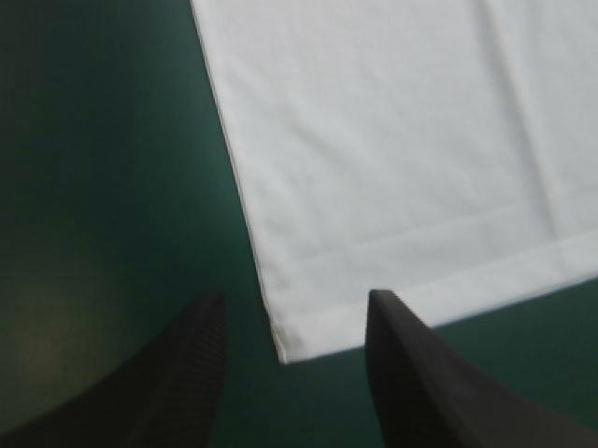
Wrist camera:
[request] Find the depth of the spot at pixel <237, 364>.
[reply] 0.228 m.
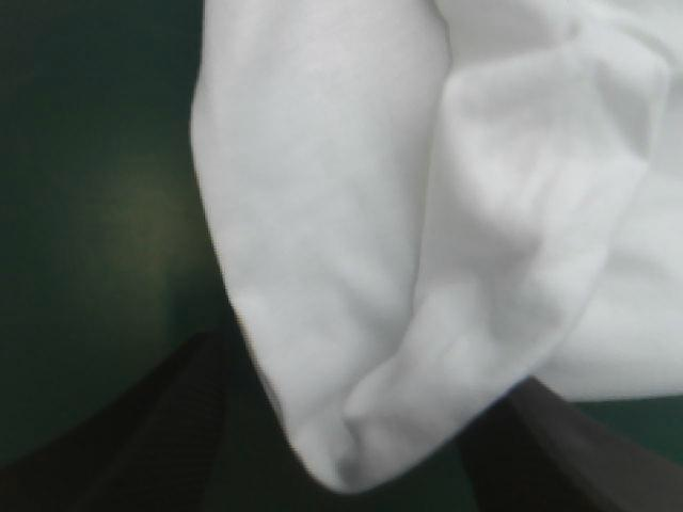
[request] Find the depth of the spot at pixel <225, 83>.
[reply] 0.105 m.
